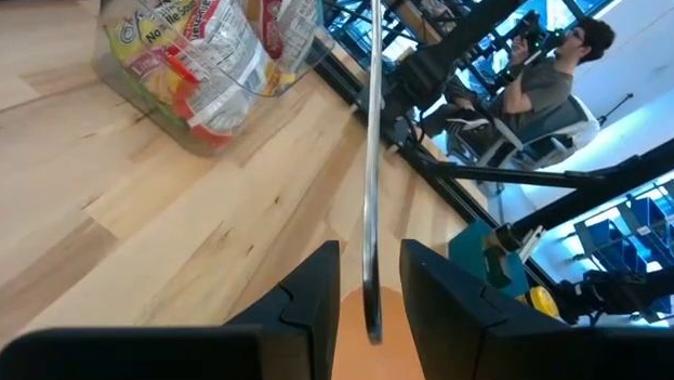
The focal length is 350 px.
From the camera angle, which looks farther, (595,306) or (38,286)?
(595,306)

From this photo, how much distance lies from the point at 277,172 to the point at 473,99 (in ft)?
6.694

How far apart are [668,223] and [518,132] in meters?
2.740

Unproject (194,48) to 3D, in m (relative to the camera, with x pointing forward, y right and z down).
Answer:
(0.297, -0.120, -0.119)

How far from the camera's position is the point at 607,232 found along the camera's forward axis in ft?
12.625

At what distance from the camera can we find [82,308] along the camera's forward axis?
0.230 m

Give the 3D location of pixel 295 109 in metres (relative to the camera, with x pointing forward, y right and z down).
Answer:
(0.530, -0.062, -0.120)

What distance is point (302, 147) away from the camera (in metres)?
0.488

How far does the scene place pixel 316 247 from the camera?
1.314ft

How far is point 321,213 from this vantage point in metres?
0.440

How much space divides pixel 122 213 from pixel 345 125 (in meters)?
0.399

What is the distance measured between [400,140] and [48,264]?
1.799ft

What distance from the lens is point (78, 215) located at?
0.259 m

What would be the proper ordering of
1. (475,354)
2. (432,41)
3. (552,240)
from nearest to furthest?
1. (475,354)
2. (432,41)
3. (552,240)

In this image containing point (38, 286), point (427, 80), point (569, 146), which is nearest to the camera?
point (38, 286)

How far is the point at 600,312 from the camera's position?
738mm

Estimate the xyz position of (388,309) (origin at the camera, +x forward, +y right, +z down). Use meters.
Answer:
(0.336, 0.050, 0.115)

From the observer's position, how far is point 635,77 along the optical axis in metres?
3.483

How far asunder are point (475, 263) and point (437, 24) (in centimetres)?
170.1

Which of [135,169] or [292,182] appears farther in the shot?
[292,182]

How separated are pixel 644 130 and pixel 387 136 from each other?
413.0 centimetres

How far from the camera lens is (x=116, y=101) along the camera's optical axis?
33.4 cm

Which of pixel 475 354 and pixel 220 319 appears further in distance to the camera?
pixel 220 319
